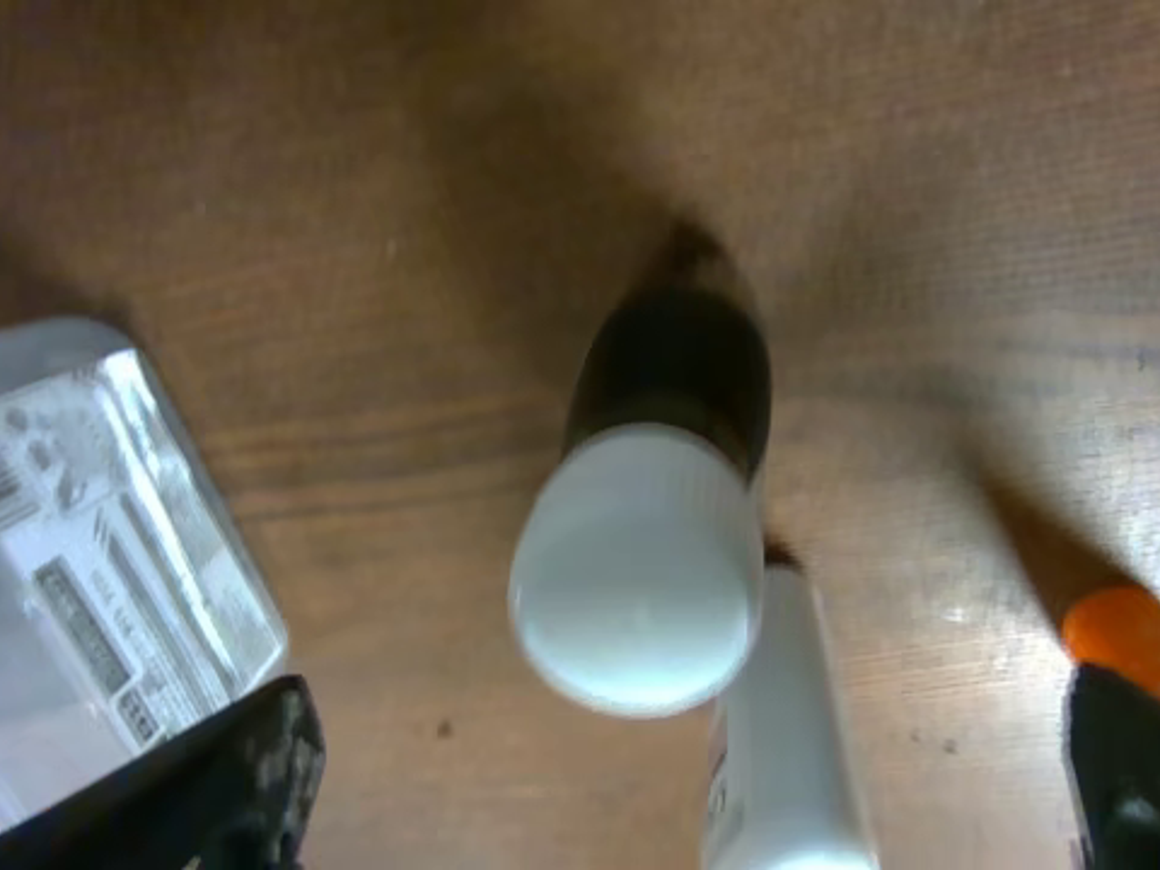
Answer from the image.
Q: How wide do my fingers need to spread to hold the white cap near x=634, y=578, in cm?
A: 2.9 cm
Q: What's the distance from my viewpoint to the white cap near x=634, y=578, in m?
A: 0.088 m
